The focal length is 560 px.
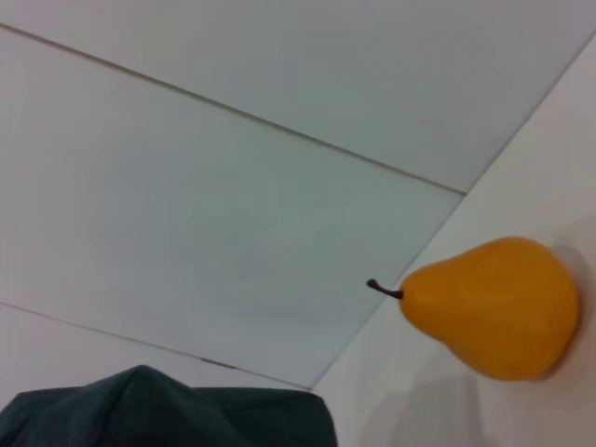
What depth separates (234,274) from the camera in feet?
1.740

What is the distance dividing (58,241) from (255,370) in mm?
262

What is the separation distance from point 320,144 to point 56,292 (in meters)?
0.330

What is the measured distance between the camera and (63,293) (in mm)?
573

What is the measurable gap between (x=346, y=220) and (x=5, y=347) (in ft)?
1.511

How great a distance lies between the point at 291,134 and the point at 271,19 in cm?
8.7

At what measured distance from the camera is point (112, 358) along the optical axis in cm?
65.8

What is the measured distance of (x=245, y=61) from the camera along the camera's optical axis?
1.242 ft

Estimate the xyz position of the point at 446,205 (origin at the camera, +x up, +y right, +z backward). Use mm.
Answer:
(16, 115, -457)

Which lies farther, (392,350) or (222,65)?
(392,350)

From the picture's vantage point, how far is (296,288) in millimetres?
540

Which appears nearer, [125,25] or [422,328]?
[422,328]

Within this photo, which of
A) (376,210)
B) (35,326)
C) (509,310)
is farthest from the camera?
(35,326)

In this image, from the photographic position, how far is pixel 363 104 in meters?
0.395

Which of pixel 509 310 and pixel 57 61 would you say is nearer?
pixel 509 310

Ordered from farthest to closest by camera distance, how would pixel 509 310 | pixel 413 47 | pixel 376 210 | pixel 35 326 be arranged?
pixel 35 326, pixel 376 210, pixel 413 47, pixel 509 310

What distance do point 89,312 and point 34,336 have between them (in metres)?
0.104

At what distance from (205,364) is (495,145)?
40.8 cm

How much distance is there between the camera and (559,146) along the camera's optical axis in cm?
34.5

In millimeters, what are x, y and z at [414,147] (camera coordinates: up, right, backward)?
(58, 82, -419)

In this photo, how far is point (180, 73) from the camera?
0.387 metres

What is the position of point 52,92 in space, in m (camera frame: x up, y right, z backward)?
(0.095, -0.179, -0.406)

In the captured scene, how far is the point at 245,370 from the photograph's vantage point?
0.651 metres
